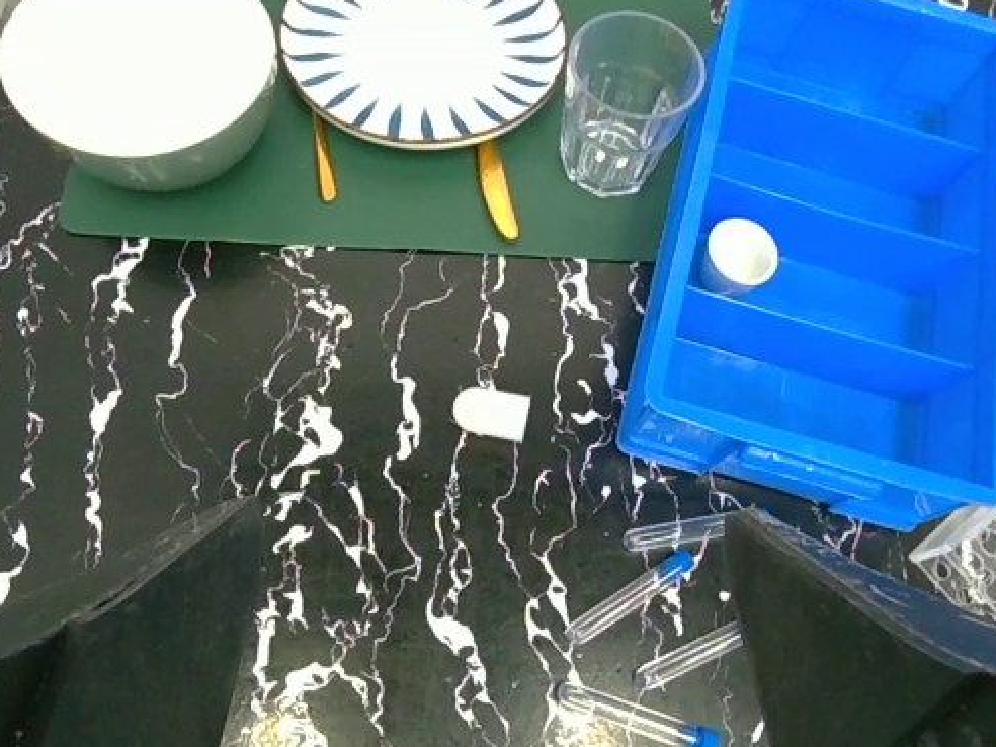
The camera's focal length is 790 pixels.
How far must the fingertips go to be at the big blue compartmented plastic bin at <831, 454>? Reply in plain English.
The straight-line distance between the gripper tips and the big blue compartmented plastic bin at <831, 454> is 302 millimetres.
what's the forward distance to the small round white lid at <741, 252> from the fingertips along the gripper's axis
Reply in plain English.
Looking down the gripper's axis, the fingertips are behind the small round white lid at <741, 252> by 312 millimetres.
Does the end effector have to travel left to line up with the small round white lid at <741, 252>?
nope
